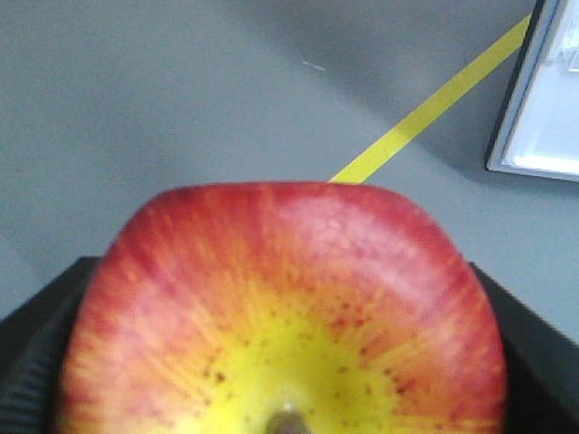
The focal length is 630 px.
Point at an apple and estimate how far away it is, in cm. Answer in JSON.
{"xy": [271, 327], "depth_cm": 8.7}
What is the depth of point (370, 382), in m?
0.09
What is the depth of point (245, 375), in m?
0.09
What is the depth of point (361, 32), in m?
1.69
